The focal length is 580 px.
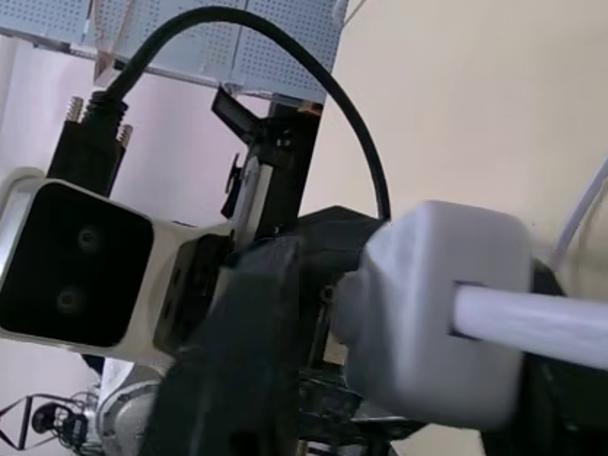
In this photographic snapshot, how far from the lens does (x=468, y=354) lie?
0.224 ft

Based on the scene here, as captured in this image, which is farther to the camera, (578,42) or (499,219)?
(578,42)

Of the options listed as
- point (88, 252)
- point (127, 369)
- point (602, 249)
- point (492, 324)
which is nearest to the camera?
point (492, 324)

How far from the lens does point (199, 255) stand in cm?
18.5

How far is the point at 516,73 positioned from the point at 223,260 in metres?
0.20

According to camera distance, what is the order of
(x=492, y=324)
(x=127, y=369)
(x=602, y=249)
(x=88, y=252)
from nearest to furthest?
(x=492, y=324)
(x=88, y=252)
(x=602, y=249)
(x=127, y=369)

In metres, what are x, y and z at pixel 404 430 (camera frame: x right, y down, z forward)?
(0.020, 0.040, 0.115)

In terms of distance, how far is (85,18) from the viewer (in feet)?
4.94

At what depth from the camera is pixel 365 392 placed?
0.263 ft

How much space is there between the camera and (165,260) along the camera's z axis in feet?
0.59

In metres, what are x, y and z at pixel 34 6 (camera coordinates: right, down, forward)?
(-0.706, -0.581, 1.483)

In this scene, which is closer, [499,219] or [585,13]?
[499,219]

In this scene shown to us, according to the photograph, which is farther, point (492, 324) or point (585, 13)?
point (585, 13)

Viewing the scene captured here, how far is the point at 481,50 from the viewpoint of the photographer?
1.101ft

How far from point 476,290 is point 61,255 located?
0.12 m

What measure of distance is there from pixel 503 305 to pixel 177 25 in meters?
0.17

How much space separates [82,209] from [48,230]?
11 millimetres

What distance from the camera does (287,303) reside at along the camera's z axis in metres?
0.07

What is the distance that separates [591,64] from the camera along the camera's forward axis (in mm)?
242

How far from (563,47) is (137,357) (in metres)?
0.23

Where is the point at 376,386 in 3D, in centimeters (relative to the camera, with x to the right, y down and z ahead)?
(1.0, 2.1, 7.6)

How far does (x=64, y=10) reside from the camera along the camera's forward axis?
1.49m
